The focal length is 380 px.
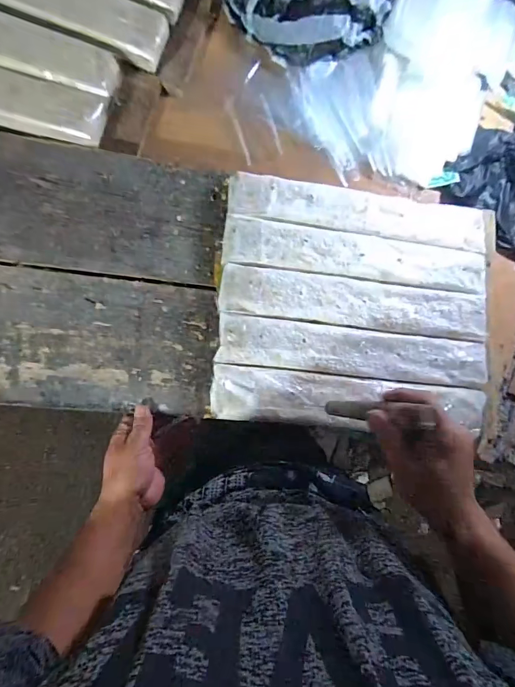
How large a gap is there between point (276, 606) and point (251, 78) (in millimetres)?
699

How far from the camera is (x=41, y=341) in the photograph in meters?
0.502

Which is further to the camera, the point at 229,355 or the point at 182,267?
the point at 182,267

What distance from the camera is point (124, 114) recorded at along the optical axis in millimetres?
602

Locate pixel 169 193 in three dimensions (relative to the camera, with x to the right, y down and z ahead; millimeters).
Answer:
(-118, -200, 561)

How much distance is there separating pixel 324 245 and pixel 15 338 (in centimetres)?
41.0

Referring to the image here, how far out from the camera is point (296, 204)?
535 mm

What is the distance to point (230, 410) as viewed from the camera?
1.545 ft

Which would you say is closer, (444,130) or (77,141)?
(77,141)

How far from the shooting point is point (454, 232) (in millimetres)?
552

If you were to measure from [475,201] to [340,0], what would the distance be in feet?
1.125

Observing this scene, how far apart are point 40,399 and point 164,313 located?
0.183 metres

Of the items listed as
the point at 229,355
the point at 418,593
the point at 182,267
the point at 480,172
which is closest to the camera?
the point at 418,593

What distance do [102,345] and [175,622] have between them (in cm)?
35.9

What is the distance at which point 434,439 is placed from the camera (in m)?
0.325

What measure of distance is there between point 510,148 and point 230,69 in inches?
18.16

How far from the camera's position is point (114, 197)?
55.3 centimetres

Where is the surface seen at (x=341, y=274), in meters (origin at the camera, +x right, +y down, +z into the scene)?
(0.115, -0.089, 0.520)

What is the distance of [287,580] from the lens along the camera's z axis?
0.895ft

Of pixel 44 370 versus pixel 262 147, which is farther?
pixel 262 147

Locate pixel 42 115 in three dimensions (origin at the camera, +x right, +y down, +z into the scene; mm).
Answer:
(-275, -288, 554)

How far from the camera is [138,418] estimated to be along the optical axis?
1.590ft

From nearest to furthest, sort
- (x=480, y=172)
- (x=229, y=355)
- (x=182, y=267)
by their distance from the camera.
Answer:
(x=229, y=355)
(x=182, y=267)
(x=480, y=172)
